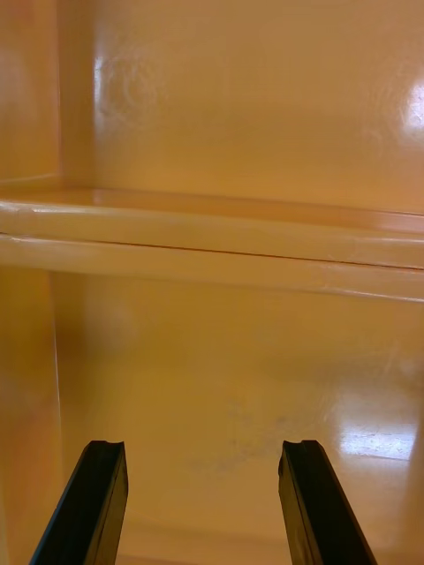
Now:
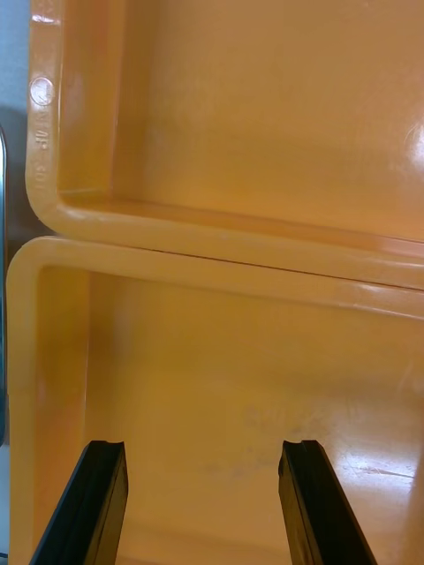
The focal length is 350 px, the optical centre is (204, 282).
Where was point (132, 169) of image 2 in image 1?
[82, 152]
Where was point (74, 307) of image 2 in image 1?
[33, 306]
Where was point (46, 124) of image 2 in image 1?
out of view
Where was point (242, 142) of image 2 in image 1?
[199, 114]
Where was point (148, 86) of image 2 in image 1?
[90, 58]
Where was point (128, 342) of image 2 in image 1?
[97, 339]
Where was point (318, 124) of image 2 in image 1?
[281, 87]
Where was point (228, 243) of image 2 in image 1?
[179, 227]
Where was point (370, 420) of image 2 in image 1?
[358, 405]
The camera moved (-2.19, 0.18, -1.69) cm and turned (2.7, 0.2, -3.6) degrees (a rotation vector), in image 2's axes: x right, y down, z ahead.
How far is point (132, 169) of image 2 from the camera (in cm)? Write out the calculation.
Match in image 1: (82, 152)
Lens distortion: small
Corrected for the turn = (82, 152) rotated by (-2.7, -0.2, 3.6) degrees = (90, 163)
Shift in x = 90 - 132 = -42 px
Pixels from centre = 90 - 204 = -114 px
Depth = (focal length · move right - pixels from centre · move ahead) / shift = (350 · (-2.19) - (-114) · (-1.69)) / (-42) = (-766.5 - 192.66) / (-42) = -959.16 / (-42) = 22.8 cm
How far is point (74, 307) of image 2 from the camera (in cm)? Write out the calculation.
Match in image 1: (33, 306)
Lens distortion: small
Corrected for the turn = (33, 306) rotated by (-2.7, -0.2, 3.6) degrees = (29, 312)
Shift in x = 29 - 74 = -45 px
Pixels from centre = 29 - 204 = -175 px
Depth = (focal length · move right - pixels from centre · move ahead) / shift = (350 · (-2.19) - (-175) · (-1.69)) / (-45) = (-766.5 - 295.75) / (-45) = -1062.25 / (-45) = 23.6 cm
